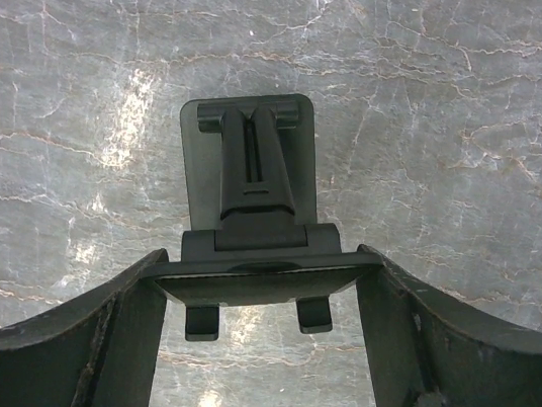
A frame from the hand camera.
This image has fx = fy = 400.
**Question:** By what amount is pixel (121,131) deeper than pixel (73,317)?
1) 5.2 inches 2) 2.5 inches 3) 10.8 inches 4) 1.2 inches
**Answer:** 1

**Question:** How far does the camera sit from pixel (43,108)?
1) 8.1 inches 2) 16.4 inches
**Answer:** 1

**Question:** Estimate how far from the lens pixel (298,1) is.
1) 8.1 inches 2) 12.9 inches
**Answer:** 1

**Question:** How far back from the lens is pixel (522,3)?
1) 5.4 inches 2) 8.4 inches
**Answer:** 2

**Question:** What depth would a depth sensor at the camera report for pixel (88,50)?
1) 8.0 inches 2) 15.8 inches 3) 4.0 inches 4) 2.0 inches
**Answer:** 1

